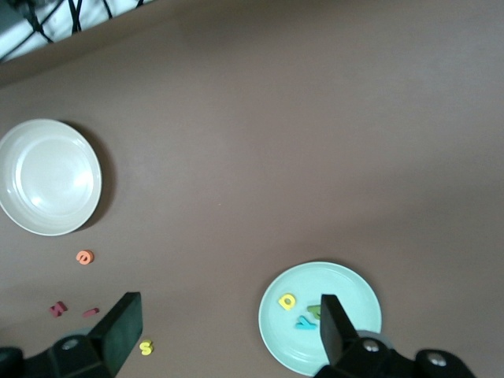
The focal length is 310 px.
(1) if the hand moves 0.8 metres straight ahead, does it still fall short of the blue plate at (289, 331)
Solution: no
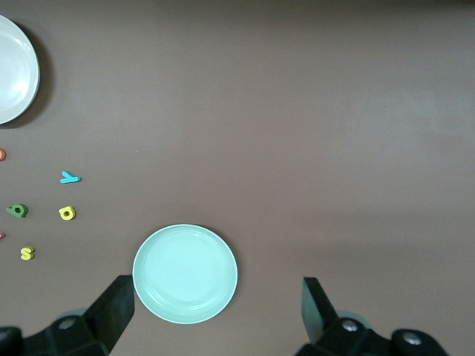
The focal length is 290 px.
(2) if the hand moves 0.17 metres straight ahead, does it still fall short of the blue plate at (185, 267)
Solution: yes
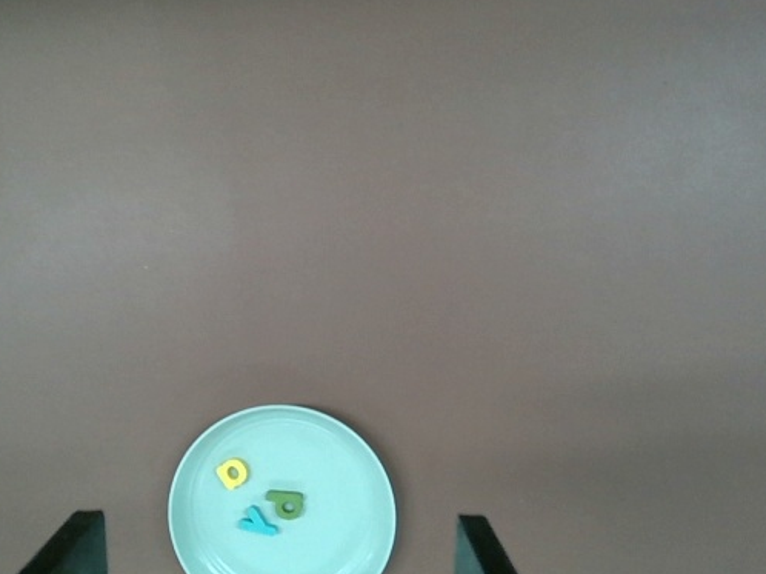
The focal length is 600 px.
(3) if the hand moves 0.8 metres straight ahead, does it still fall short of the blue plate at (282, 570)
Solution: no
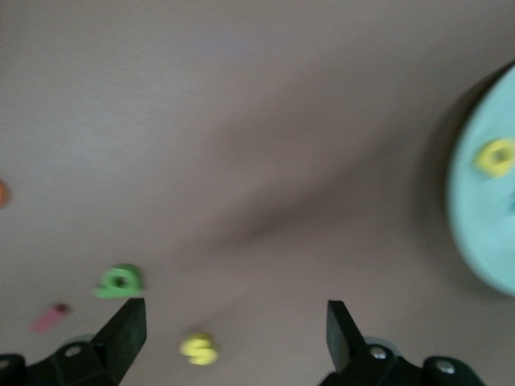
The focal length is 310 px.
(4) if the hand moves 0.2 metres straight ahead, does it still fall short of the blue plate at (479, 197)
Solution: no
